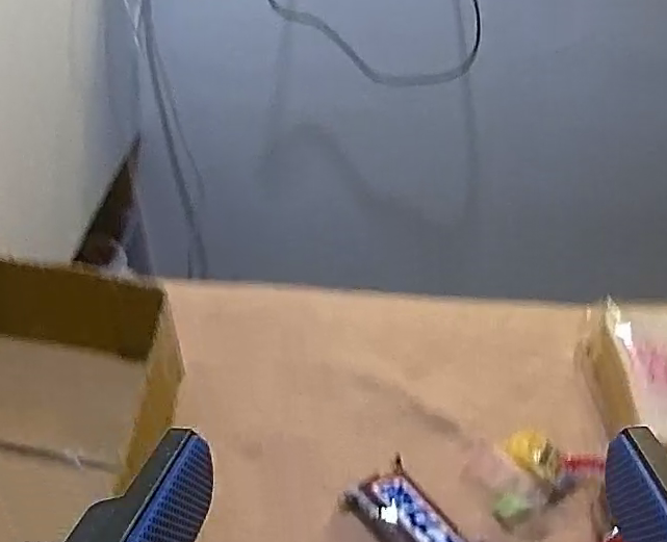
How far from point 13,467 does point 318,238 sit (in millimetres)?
631

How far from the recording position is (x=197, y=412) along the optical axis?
1.137 ft

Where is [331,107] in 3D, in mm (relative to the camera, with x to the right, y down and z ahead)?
(-5, -198, 756)

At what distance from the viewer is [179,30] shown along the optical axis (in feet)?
2.282

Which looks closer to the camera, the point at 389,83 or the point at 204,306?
the point at 204,306

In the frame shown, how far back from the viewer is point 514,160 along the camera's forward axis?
2.575 ft

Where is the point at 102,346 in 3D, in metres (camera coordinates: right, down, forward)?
(-0.140, 0.045, 0.366)

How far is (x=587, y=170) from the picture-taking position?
30.86 inches

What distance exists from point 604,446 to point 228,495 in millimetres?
209

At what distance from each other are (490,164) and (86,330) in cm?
58.3

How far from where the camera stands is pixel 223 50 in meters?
0.711

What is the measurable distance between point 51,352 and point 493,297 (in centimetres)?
72.1

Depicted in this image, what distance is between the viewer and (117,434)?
327 millimetres

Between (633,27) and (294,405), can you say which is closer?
(294,405)

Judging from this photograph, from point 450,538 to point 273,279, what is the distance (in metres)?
0.706

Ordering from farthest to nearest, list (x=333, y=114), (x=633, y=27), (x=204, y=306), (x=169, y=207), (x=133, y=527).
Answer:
(x=169, y=207), (x=333, y=114), (x=633, y=27), (x=204, y=306), (x=133, y=527)

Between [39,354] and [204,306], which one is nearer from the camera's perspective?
[39,354]

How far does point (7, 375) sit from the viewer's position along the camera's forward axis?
35.0 centimetres

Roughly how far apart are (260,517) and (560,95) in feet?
2.027

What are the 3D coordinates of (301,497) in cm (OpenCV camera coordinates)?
(-1.8, 11.5, 31.1)

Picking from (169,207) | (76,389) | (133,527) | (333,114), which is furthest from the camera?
(169,207)

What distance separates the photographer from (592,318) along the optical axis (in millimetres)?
376

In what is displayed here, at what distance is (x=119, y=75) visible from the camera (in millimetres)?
692
